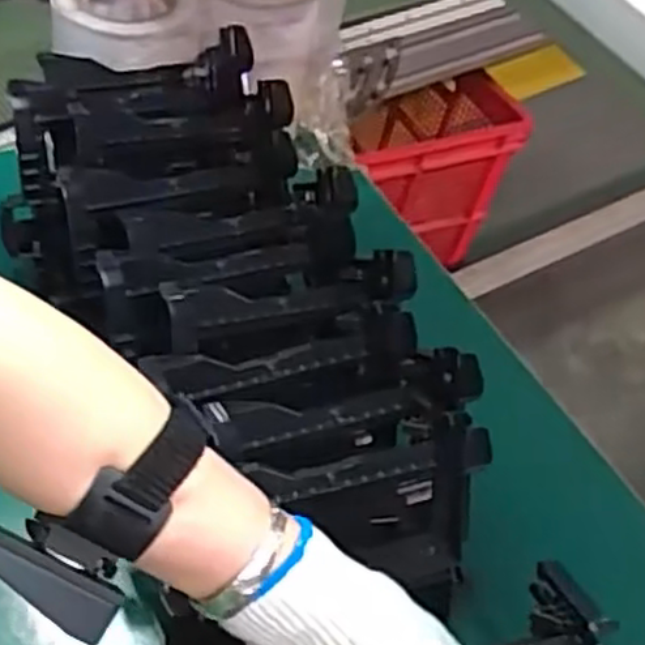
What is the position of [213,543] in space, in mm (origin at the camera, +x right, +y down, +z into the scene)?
(-44, 90, 357)

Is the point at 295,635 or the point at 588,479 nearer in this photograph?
the point at 295,635

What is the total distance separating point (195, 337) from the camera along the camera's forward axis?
54.4cm

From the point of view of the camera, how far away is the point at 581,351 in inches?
81.34

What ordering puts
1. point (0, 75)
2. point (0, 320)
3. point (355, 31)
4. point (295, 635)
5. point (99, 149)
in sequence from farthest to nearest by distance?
point (355, 31) > point (0, 75) > point (99, 149) > point (295, 635) > point (0, 320)

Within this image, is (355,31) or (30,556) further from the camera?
(355,31)

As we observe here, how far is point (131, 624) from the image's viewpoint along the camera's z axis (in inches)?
21.32

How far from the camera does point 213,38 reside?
0.752 m

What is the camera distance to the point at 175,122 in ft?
2.225

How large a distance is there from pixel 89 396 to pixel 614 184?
2.038 metres

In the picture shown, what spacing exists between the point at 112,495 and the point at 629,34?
23.9 cm

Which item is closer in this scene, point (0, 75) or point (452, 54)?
point (0, 75)

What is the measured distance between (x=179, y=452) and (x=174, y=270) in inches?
8.90

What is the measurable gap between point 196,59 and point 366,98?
0.422 metres

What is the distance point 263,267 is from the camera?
0.597m

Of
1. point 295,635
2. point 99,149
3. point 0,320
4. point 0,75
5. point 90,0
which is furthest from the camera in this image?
point 0,75

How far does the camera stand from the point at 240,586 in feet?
1.182

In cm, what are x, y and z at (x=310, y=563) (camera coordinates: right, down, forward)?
(-0.5, 10.2, 37.1)

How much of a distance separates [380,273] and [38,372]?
31.6 centimetres

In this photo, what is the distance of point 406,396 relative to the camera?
55.1 cm

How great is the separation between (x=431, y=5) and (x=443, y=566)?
2.626ft

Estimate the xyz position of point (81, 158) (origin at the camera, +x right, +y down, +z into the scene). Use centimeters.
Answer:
(-16.5, -11.0, 62.2)

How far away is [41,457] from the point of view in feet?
1.085
